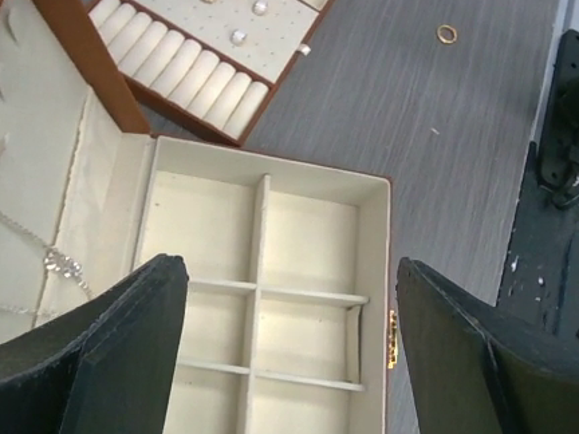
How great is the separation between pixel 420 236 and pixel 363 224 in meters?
0.06

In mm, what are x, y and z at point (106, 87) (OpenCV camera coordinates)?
(-101, -72, 290)

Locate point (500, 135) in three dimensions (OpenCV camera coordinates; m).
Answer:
(0.203, -0.078, 0.498)

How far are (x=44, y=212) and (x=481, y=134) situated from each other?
15.41 inches

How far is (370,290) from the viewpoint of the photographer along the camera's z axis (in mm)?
375

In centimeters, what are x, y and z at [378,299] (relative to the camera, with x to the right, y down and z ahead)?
(6.1, 5.6, 36.0)

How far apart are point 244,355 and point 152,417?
0.25 metres

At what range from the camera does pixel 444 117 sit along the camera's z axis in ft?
1.59

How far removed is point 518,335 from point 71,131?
247mm

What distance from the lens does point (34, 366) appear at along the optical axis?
7.3 centimetres

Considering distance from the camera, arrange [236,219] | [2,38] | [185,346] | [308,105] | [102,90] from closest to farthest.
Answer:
[2,38] < [102,90] < [185,346] < [236,219] < [308,105]

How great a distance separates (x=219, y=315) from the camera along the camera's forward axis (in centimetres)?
37.4

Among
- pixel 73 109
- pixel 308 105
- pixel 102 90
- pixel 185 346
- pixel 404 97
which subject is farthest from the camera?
pixel 404 97

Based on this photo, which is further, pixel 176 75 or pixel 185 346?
pixel 176 75

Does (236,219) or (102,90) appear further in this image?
(236,219)

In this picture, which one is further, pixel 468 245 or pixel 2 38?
pixel 468 245

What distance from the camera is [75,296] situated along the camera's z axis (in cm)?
27.7

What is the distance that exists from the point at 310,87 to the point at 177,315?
347 millimetres

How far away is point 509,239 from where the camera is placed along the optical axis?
0.47m

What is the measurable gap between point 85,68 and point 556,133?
437 mm

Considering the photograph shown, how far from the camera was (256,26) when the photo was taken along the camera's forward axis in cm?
43.2

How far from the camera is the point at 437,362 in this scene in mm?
109

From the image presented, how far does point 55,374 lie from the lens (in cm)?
7.1
